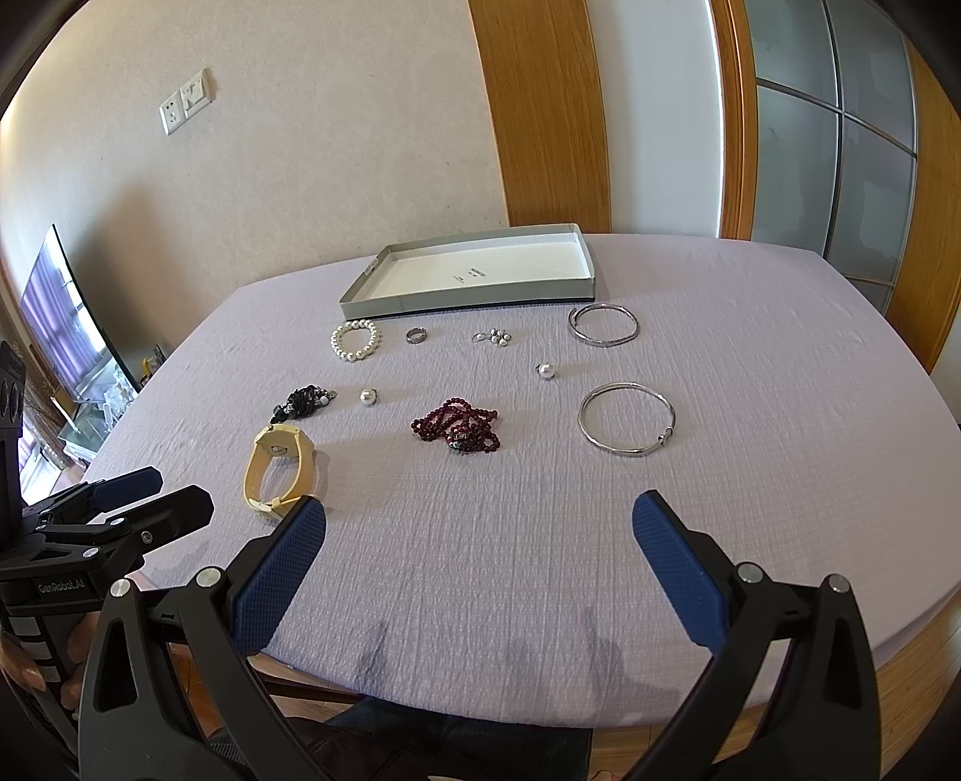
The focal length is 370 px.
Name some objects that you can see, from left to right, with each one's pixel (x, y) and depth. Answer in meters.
- yellow wristband: [275, 440], 0.263 m
- dark red bead bracelet: [464, 428], 0.274 m
- white rectangular tray: [551, 262], 0.462 m

